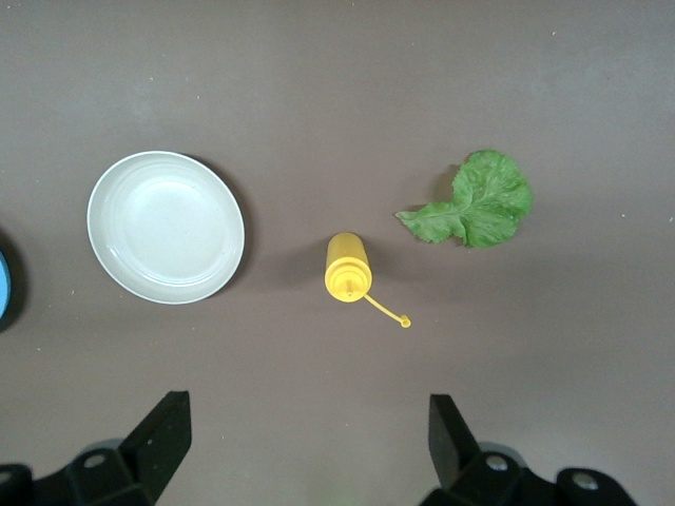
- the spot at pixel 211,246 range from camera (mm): 538
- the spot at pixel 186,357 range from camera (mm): 590
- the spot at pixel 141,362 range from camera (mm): 592
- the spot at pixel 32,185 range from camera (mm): 524
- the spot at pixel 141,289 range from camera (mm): 540
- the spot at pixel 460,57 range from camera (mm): 485
